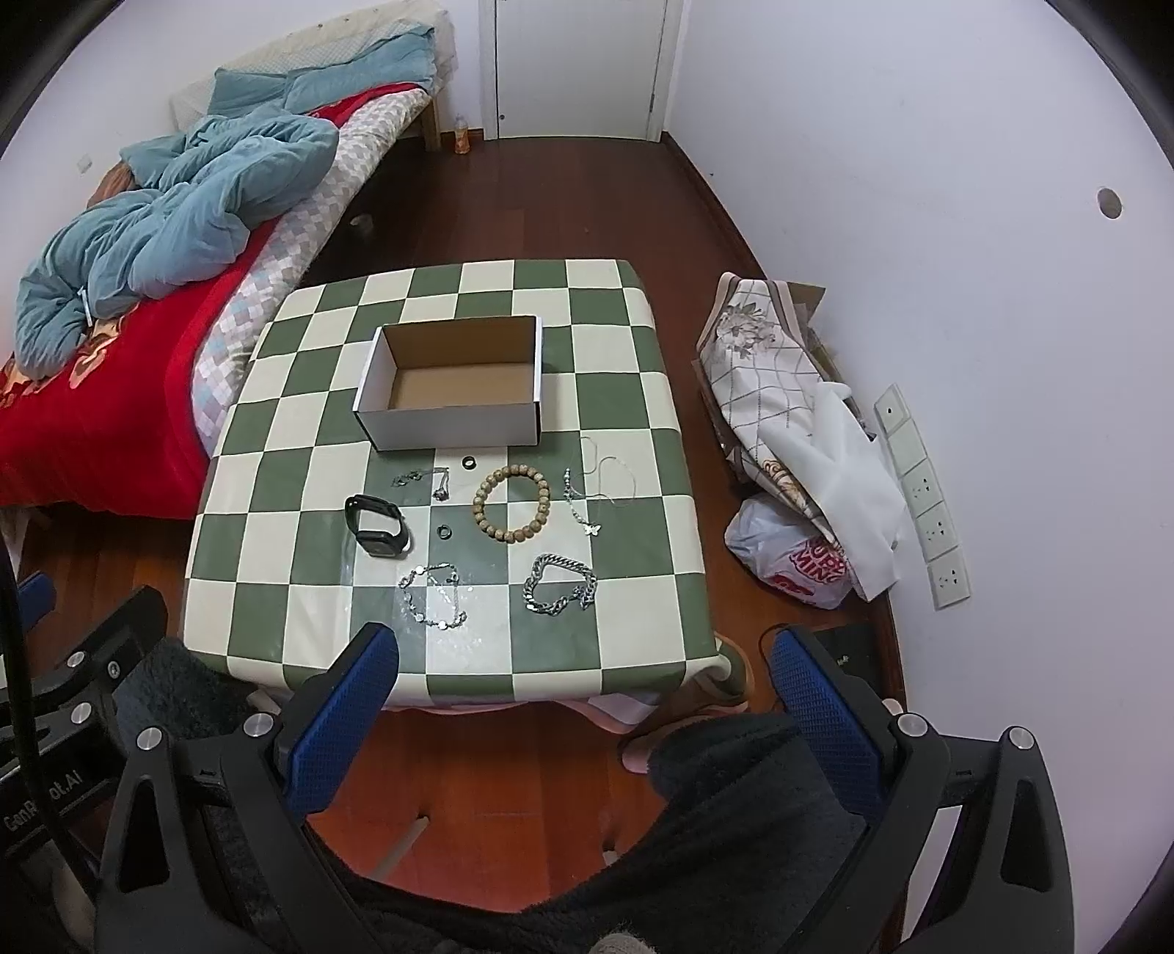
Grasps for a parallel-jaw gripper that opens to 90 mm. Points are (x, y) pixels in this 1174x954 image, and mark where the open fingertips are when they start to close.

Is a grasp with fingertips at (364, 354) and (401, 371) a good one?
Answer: Yes

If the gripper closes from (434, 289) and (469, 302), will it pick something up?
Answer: No

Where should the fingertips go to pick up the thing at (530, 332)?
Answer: [[354, 392], [395, 389]]

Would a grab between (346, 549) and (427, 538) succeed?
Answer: Yes

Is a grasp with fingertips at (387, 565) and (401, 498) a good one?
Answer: Yes

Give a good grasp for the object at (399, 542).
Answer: [[369, 563], [383, 492]]

